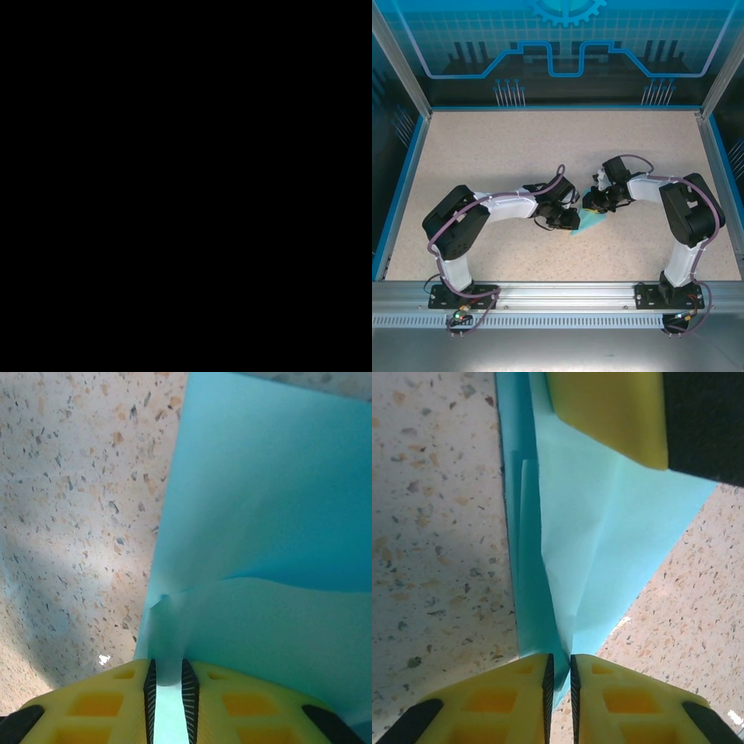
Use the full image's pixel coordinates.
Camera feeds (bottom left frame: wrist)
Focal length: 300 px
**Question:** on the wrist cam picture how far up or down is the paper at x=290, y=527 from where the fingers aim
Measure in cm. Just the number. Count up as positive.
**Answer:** +5.3

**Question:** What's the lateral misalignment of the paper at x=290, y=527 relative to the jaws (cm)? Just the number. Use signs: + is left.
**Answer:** -2.2

